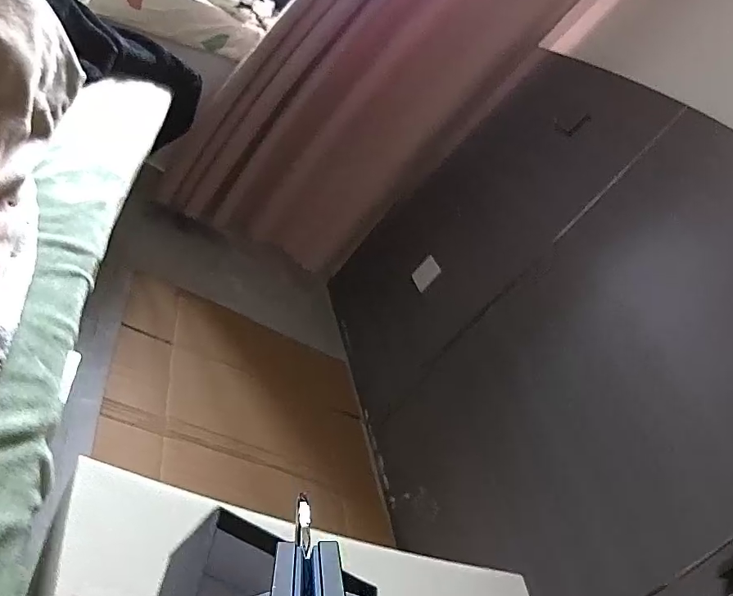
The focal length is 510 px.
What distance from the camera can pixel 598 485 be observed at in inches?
30.47

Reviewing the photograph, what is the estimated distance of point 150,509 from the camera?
249mm

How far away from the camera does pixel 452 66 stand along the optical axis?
1.436 meters

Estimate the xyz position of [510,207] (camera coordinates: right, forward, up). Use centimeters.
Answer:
(38.3, 130.3, 25.5)

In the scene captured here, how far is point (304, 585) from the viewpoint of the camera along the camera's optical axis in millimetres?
94

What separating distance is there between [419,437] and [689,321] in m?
0.675

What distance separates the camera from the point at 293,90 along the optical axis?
4.547 ft

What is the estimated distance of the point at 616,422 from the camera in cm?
80.9

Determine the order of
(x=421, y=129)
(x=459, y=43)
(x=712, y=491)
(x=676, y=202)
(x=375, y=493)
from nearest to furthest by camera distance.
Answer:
(x=712, y=491)
(x=676, y=202)
(x=375, y=493)
(x=459, y=43)
(x=421, y=129)

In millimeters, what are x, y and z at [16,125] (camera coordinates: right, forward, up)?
(-301, 361, 179)

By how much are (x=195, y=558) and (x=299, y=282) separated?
1.573 meters

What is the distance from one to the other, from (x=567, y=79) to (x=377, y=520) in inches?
53.38

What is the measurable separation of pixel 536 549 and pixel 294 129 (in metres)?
1.266

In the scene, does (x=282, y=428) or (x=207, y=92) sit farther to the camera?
(x=207, y=92)

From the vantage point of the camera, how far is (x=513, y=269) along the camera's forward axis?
119.2 centimetres

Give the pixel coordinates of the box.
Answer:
(218, 553)

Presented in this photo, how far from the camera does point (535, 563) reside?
779 mm

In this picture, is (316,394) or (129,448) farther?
(316,394)
